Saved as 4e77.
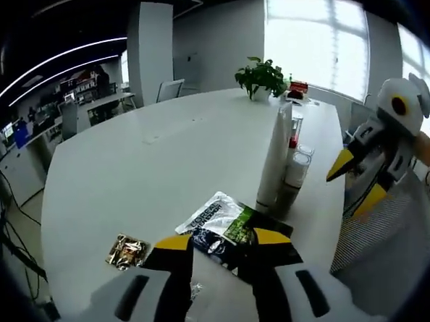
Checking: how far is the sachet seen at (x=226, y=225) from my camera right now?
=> 230 millimetres
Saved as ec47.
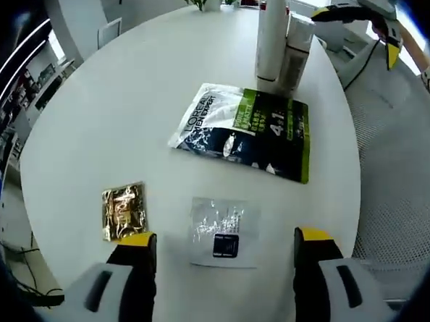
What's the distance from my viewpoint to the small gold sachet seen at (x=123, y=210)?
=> 140 millimetres
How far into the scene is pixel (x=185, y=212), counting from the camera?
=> 137 millimetres
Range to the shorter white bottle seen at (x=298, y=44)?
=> 114 millimetres
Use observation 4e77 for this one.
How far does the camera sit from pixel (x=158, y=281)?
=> 49 millimetres
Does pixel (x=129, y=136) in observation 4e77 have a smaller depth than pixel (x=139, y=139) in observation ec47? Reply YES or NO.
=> NO
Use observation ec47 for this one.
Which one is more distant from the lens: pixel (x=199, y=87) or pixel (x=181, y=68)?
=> pixel (x=181, y=68)
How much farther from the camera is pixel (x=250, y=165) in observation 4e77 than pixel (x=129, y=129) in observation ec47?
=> 184 millimetres
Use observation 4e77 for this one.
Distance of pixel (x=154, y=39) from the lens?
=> 1939 millimetres
